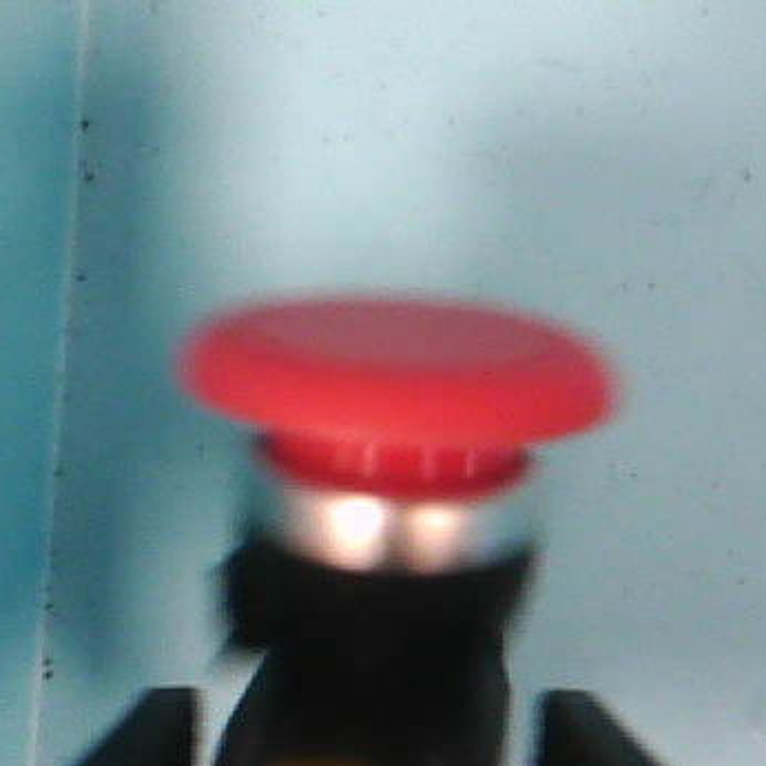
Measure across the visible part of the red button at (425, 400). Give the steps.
Actual size ≈ 6.4 cm
Edge pixels: (183, 389), (612, 409)
Size in the image = √((612 - 183)² + (409 - 389)²) = 429 px
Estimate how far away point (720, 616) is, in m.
0.172
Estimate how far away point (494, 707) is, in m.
0.149
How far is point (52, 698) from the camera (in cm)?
17.3
